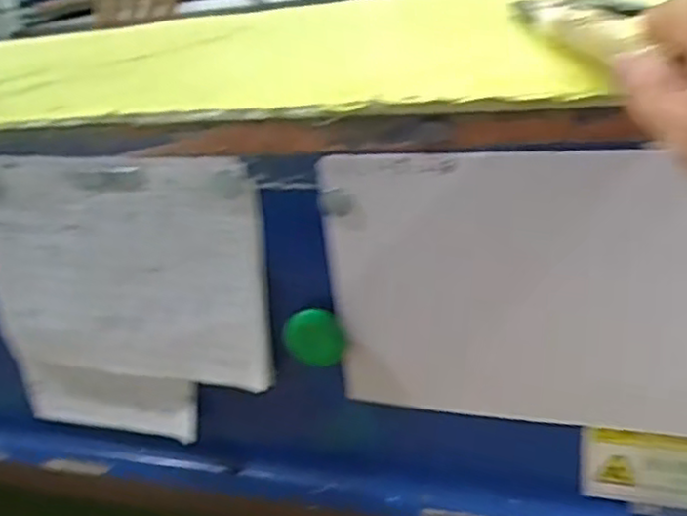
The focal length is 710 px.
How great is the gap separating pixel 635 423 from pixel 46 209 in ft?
1.337

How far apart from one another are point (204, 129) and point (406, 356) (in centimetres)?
18.2

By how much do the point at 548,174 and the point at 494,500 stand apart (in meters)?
0.226

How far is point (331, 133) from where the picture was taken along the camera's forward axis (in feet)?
1.287

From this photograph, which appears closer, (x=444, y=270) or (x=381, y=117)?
(x=381, y=117)

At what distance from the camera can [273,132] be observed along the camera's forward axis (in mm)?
405

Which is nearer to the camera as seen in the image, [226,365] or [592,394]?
[592,394]

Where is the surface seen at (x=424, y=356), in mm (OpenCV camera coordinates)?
(50, 60, 439)

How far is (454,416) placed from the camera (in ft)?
1.514

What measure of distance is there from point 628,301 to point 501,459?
0.139 metres

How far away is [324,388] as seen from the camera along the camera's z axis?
482 millimetres

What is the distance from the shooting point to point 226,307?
0.468m

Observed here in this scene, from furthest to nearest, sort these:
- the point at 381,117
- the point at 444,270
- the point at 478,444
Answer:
the point at 478,444, the point at 444,270, the point at 381,117

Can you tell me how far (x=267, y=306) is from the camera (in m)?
0.459

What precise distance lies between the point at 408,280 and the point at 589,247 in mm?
104

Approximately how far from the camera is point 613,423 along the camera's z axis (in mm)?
419

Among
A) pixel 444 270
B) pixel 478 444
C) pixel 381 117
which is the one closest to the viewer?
pixel 381 117

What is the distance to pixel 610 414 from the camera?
16.45 inches

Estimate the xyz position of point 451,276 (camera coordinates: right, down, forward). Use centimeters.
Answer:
(6.3, 1.1, 41.7)

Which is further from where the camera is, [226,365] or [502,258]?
[226,365]

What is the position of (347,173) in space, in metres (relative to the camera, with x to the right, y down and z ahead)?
(0.002, -0.047, 0.402)

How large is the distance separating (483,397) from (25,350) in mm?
346

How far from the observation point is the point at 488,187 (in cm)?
38.5
